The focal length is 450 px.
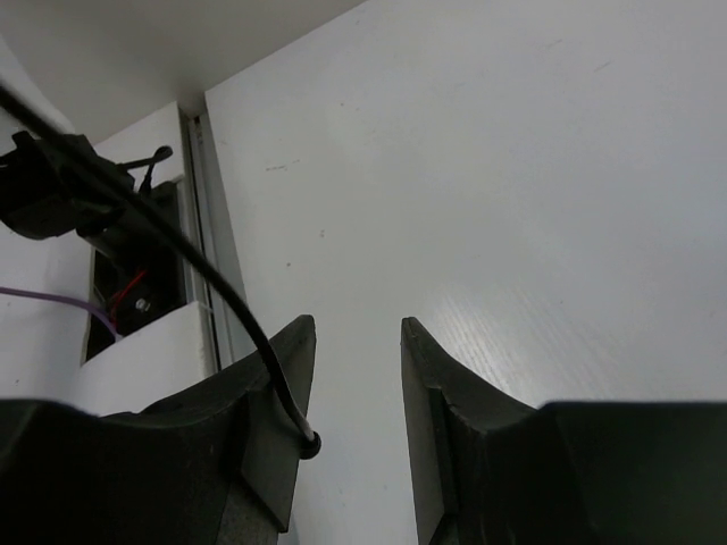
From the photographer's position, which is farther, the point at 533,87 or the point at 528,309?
the point at 533,87

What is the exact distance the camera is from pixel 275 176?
472 mm

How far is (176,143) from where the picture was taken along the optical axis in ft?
1.873

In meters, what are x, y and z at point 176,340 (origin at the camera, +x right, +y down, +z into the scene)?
(-0.168, 0.061, 0.379)

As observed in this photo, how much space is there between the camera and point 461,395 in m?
0.082

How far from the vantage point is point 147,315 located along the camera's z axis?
0.407m

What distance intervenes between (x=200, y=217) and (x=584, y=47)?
0.426 metres

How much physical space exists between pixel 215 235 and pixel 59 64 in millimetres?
351

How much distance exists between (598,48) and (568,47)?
0.027 meters

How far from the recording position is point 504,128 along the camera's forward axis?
1.298 feet

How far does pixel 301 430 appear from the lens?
0.124 meters

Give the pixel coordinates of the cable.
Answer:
[227,298]

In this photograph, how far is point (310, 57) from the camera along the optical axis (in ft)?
1.953

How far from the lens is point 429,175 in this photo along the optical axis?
395 millimetres

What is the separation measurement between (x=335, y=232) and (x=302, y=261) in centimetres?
3.9

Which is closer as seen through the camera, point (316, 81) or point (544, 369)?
point (544, 369)

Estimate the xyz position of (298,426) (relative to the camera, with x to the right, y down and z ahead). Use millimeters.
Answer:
(-20, 42, 120)

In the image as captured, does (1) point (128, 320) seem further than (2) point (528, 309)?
Yes
